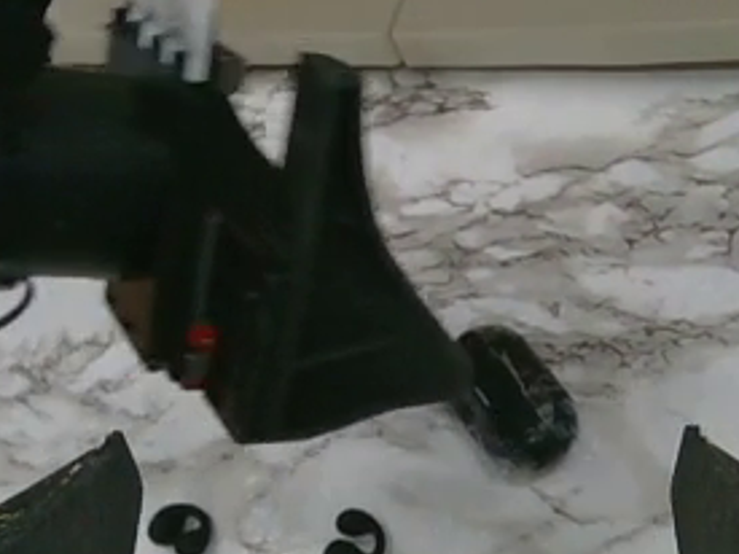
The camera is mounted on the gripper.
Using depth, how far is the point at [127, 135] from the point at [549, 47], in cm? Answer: 26.7 cm.
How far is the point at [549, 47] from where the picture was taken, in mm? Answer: 487 mm.
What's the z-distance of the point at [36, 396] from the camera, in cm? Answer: 52.5 cm.
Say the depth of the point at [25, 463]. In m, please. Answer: 0.508 m.
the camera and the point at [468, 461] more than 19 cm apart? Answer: Yes.
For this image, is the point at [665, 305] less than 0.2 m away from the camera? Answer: No.
